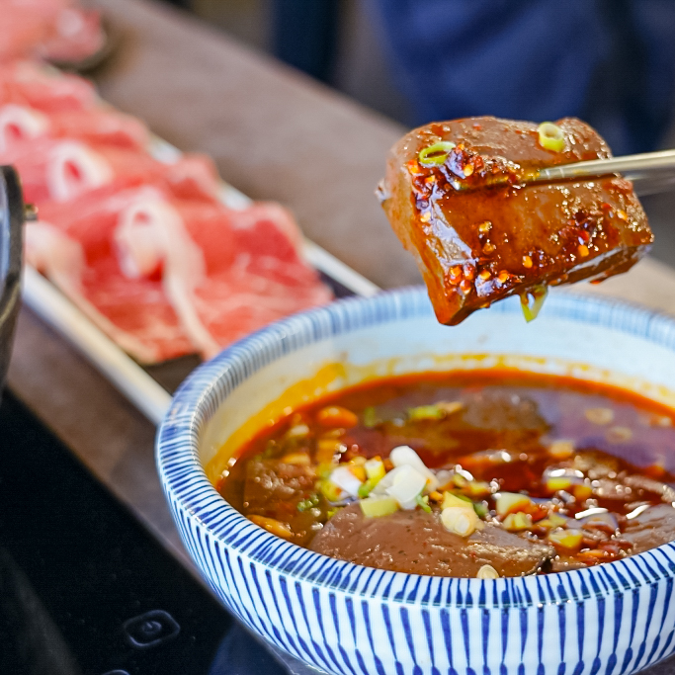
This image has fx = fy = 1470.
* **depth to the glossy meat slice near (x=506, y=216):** 36cm.
